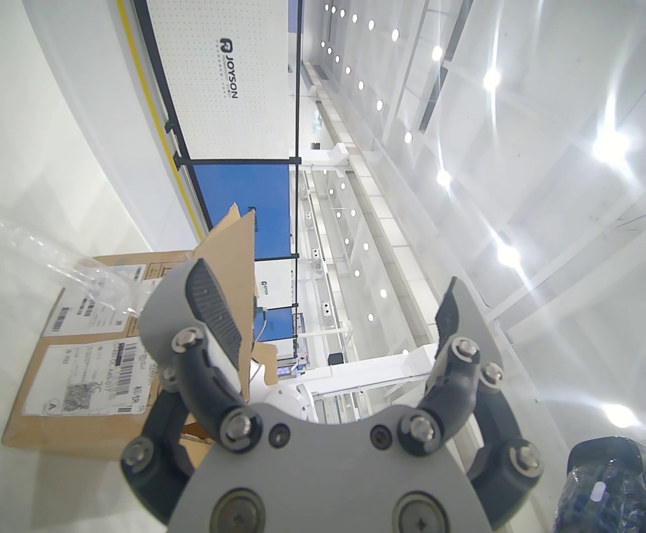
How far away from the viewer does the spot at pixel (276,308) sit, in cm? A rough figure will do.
~428 cm

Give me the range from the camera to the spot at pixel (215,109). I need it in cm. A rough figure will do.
~195 cm

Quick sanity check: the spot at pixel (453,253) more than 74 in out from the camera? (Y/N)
Y

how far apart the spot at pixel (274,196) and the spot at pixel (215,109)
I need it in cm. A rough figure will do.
~93 cm

